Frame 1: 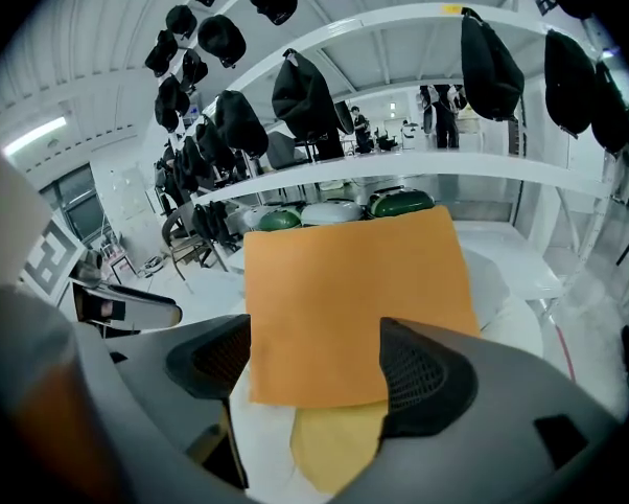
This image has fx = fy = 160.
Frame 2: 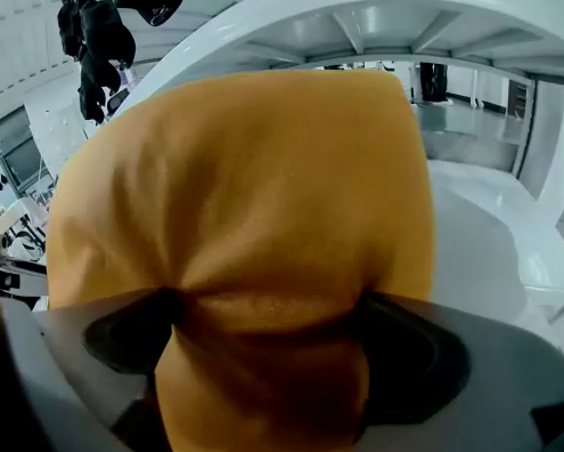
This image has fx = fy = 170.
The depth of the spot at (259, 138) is 9.6 centimeters.
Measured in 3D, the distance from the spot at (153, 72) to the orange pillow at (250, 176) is 43.7 centimeters.
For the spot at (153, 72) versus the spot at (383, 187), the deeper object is the spot at (153, 72).
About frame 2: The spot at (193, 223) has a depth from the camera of 9.5 centimeters.
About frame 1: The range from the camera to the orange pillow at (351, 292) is 27.2 centimeters.
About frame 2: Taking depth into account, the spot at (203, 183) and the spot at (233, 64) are 33.7 centimeters apart.
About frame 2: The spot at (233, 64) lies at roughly 25.2 centimeters from the camera.
